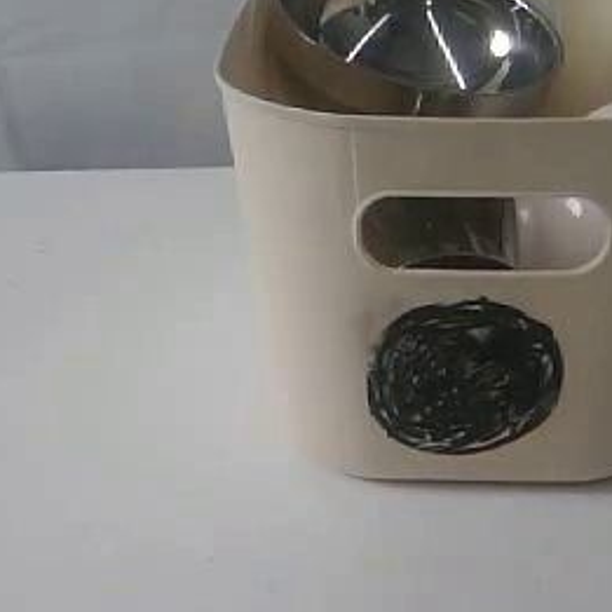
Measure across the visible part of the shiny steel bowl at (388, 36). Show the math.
True size ≈ 12.1 cm
Edge pixels: (270, 36), (559, 36)
Size in the image = 559 - 270 = 289 px
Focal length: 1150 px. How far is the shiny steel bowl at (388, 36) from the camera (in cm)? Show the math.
Distance = focal length · true size / size in the image = 1150 · 12.1 / 289 = 48.1 cm
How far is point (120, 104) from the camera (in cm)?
71.9
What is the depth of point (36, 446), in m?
0.456
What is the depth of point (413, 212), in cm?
37.4
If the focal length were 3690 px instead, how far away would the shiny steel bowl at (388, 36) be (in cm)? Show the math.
Distance = focal length · true size / size in the image = 3690 · 12.1 / 289 = 154.5 cm
